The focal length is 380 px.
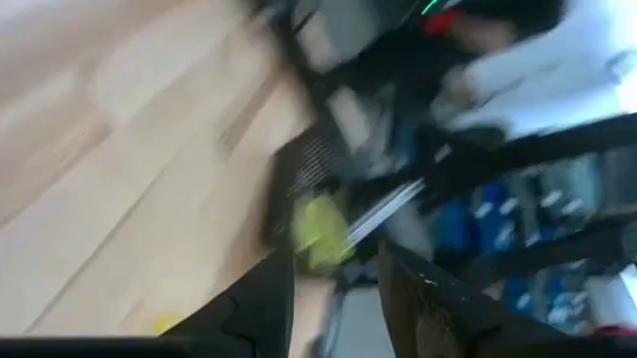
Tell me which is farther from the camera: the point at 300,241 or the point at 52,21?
the point at 300,241

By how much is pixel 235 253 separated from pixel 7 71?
21.9 cm

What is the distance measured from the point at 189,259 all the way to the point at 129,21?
0.196 m

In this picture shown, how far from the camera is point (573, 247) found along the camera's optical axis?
26.69 inches

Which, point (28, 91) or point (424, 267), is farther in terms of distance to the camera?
point (28, 91)

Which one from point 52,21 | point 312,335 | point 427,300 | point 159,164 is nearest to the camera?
point 427,300

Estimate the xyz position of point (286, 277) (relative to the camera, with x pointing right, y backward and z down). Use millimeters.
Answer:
(-7, -81, 21)

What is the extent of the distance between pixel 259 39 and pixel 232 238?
0.276 m

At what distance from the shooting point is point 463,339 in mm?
61

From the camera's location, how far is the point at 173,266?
0.931 ft

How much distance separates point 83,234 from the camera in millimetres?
226

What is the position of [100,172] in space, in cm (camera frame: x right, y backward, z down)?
(-14.5, -24.6, -0.4)

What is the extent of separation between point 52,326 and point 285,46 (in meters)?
0.436

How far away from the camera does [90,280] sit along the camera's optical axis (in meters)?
0.223

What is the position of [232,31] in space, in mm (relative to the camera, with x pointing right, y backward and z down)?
(-99, -439, -170)

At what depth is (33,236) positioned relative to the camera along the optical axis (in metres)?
0.201

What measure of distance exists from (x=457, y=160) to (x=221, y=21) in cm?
36.9

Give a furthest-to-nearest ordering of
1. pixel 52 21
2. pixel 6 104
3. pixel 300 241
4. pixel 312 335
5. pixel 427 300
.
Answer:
pixel 312 335, pixel 300 241, pixel 52 21, pixel 6 104, pixel 427 300

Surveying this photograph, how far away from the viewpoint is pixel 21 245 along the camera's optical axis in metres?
0.194

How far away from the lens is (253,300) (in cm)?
6.8

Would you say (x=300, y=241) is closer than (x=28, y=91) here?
No

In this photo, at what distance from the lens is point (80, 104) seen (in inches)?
9.62

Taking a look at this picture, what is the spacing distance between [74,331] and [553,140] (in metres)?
0.549
